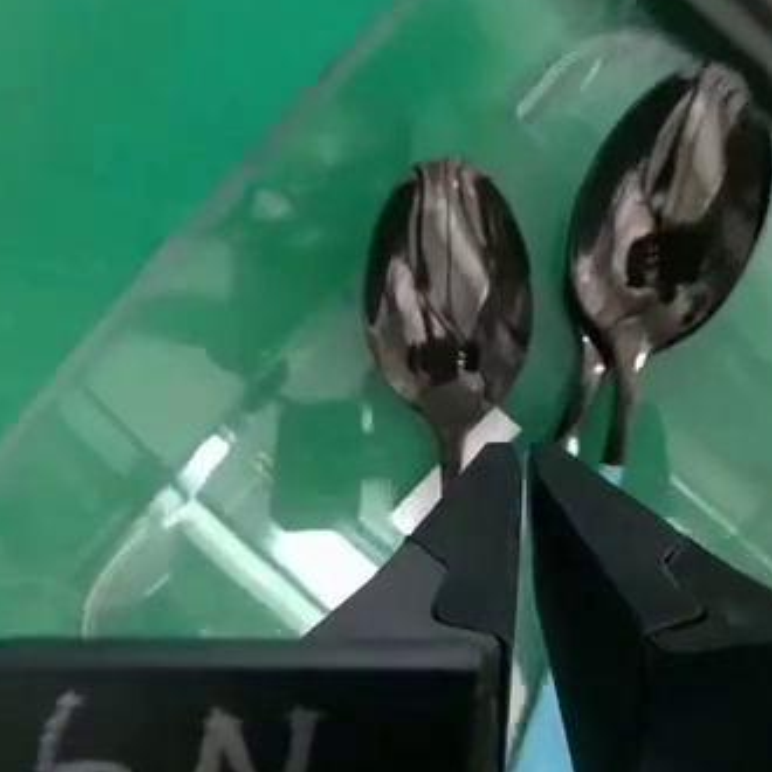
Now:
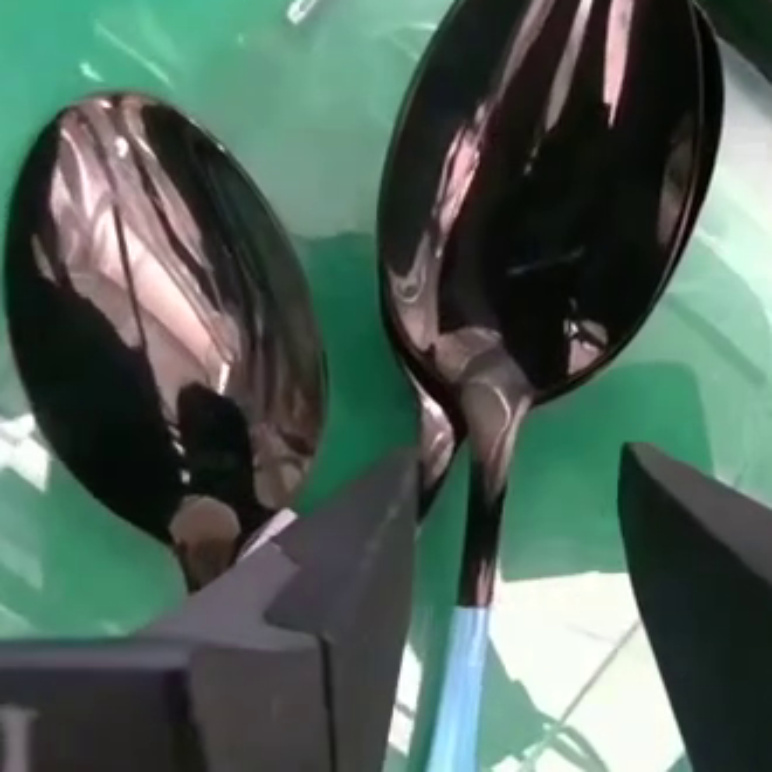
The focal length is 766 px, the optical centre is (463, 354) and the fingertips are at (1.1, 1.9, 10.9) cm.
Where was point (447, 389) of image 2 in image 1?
[600, 331]
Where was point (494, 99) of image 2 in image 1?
[645, 175]
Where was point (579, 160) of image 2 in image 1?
[693, 210]
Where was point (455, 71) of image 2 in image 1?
[619, 155]
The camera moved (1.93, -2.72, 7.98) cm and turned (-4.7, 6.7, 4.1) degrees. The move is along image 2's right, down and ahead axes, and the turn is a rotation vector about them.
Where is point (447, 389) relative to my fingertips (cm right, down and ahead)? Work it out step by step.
Match in image 1: (600, 331)
Lens distortion: small
Without the rotation = (600, 331) rotated by (4.7, -6.7, -4.1) degrees = (505, 262)
Parallax in y = 262 - 389 = -127 px
Pixels from centre = 262 - 354 = -92 px
Depth = (focal length * move down - pixels from centre * move ahead) / parallax = (766 * (-2.72) - (-92) * 7.98) / (-127) = (-2083.52 - (-734.16)) / (-127) = -1349.36 / (-127) = 10.6 cm
Right of the camera = (x - centre x) * depth / focal length = (447 - 463) * 10.6 / 766 = -0.2 cm
Down from the camera = (y - centre y) * depth / focal length = (389 - 354) * 10.6 / 766 = 0.5 cm
Offset = (right, down, depth) - fingertips = (-0.2, 0.5, 10.6) - (1.1, 1.9, 10.9) = (-1.3, -1.4, -0.3) cm
Between the fingers? maybe
